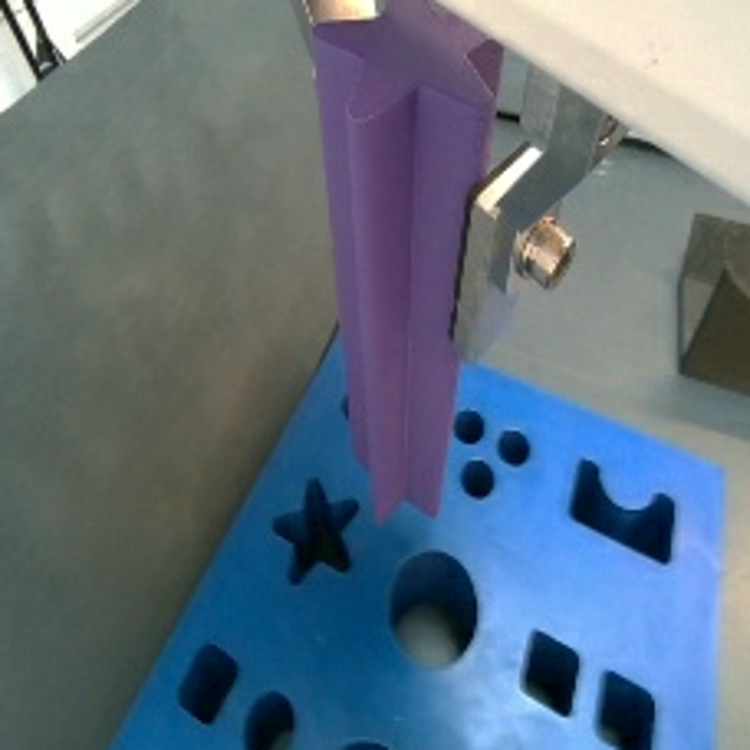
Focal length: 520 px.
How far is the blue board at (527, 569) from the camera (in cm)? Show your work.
Physical span ~ 24.9 cm
Edge pixels: (212, 569), (718, 569)
Span in pixels = 718 - 212 = 506 px
Depth = focal length * physical span / span in pixels = 520 * 24.9 / 506 = 25.6 cm
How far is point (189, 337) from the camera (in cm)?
31.1
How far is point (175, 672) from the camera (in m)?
0.23
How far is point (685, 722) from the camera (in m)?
0.22
